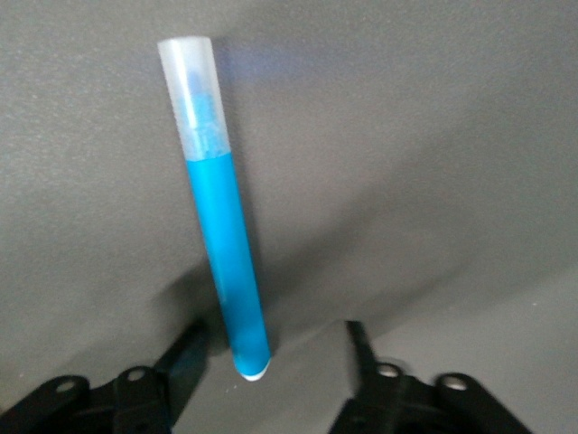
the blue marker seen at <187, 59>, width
1.5 cm

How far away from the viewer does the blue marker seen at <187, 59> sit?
9.9 cm

